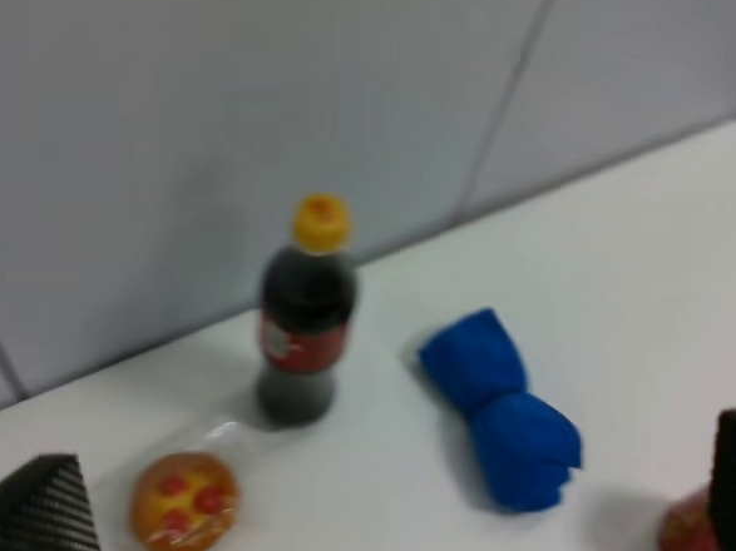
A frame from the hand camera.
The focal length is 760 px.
The straight-line distance between the can located at (690, 537) and the cola bottle located at (310, 313) is 29.7 cm.
The distance of the spot at (65, 8) from the spot at (458, 40) is about 26.3 cm.
From where the picture was taken, the can located at (690, 537) is about 50.5 cm away.
